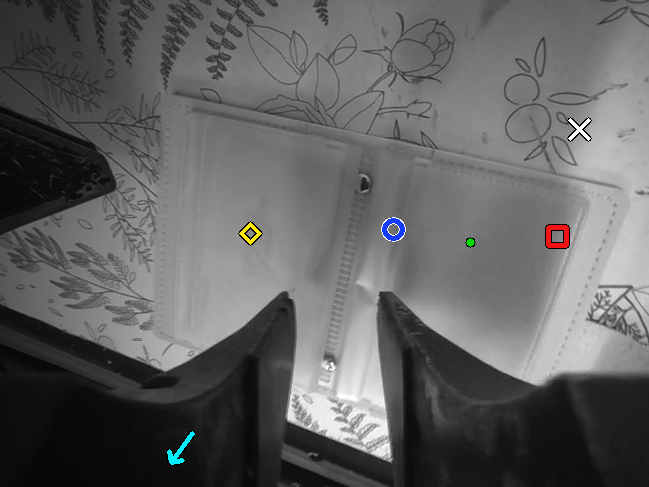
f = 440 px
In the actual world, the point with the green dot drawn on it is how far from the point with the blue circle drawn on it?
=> 2.5 cm.
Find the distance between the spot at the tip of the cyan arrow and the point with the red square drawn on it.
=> 12.5 cm.
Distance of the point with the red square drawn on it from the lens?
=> 13.3 cm.
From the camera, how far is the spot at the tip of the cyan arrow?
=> 5.3 cm.
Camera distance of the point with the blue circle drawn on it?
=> 14.7 cm.
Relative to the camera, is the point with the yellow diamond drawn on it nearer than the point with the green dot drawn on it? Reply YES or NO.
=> NO.
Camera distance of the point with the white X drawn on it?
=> 12.5 cm.
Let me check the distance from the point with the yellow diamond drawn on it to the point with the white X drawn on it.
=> 11.6 cm.
